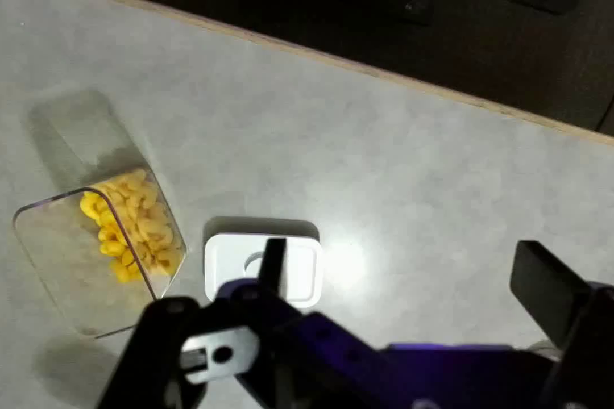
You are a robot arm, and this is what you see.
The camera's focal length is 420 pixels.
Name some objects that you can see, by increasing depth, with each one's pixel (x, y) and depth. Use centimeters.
- yellow pasta: [133, 207], 51.3 cm
- clear plastic container: [102, 251], 53.2 cm
- white lid: [228, 257], 57.5 cm

